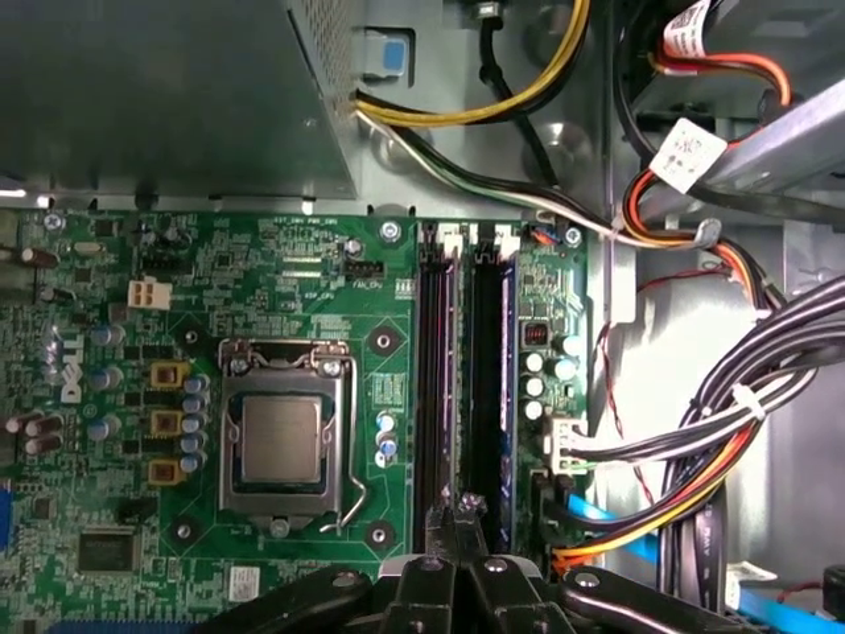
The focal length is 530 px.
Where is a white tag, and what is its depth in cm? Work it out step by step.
Pixel: (689, 151)
Edges: (664, 141), (708, 170)
Apparent size = sqrt((708 - 664)^2 + (170 - 141)^2) = 53 px
Physical size ≈ 1.4 cm
Distance = focal length * physical size / apparent size = 530 * 1.4 / 53 = 14.0 cm
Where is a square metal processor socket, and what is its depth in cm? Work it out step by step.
Pixel: (279, 440)
Edges: (281, 395), (281, 482)
Apparent size = 482 - 395 = 87 px
Physical size ≈ 3.3 cm
Distance = focal length * physical size / apparent size = 530 * 3.3 / 87 = 20.1 cm
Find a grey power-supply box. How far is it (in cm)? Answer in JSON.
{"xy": [157, 91], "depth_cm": 12.5}
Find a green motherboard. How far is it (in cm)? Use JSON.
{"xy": [266, 264], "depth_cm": 20.6}
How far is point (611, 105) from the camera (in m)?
0.216
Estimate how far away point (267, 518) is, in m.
0.199
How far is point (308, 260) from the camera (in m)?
0.207
